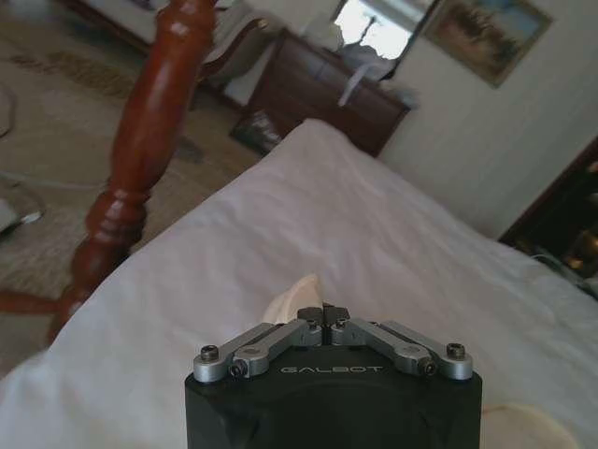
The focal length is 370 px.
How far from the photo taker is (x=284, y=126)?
10.147 feet

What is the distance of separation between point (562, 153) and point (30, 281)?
3.973 m

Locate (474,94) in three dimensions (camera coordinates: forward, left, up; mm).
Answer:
(3241, -1534, 1198)

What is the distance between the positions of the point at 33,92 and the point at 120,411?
7.058ft

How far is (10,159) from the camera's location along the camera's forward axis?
1.364 m

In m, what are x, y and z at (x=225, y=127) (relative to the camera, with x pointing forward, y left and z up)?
(3.022, 0.618, 0.835)

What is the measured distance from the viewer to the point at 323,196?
0.874 meters

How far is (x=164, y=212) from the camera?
5.292 ft

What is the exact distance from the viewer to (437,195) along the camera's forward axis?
3.620 metres

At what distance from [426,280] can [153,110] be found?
61.9 cm

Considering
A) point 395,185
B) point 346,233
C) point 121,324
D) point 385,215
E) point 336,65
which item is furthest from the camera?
point 336,65

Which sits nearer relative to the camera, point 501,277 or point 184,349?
point 184,349

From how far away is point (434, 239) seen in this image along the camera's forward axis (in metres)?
1.151

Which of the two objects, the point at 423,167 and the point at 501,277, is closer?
the point at 501,277

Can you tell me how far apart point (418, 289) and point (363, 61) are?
257.7cm

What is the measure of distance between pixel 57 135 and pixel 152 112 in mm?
1396

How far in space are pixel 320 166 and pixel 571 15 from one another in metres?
3.165

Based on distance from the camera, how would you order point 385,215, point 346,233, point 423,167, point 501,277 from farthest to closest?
point 423,167 > point 501,277 > point 385,215 > point 346,233

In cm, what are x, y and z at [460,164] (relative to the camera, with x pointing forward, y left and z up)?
(348.9, -151.4, 62.0)

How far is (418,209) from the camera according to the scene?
1.382 meters

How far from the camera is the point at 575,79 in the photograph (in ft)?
10.135

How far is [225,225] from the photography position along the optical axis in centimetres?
56.0

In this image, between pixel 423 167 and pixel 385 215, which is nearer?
pixel 385 215
